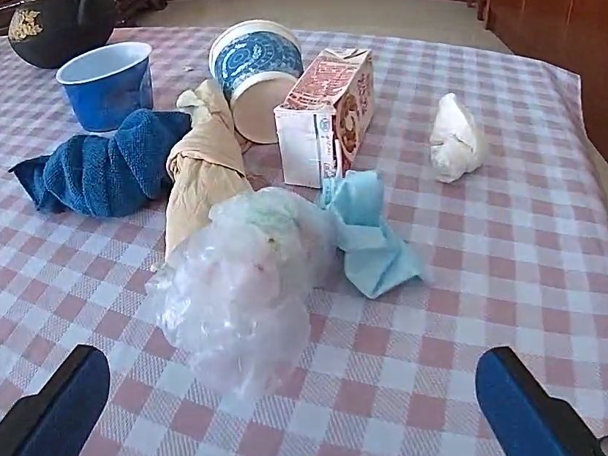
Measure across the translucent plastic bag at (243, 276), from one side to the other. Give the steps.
True span ≈ 5.9 cm
Edges: (193, 233), (309, 335)
Span in pixels = √((309 - 193)² + (335 - 233)²) = 154 px
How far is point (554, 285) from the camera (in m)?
0.200
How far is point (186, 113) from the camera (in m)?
0.269
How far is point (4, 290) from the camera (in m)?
0.215
